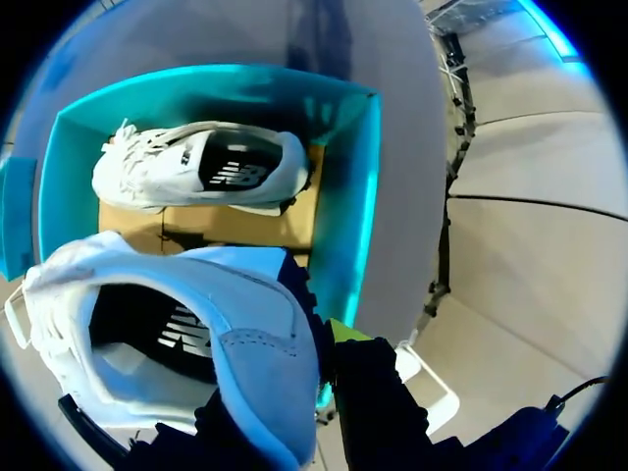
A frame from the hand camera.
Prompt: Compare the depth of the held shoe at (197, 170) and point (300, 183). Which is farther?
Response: Point (300, 183).

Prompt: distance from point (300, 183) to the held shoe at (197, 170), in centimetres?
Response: 8.7 centimetres.

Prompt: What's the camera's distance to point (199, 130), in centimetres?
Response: 14.2 centimetres.

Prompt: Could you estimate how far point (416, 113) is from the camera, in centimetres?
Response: 28.6 centimetres.

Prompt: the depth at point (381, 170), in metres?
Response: 0.289 metres.

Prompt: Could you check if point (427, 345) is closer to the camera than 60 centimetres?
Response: Nope.

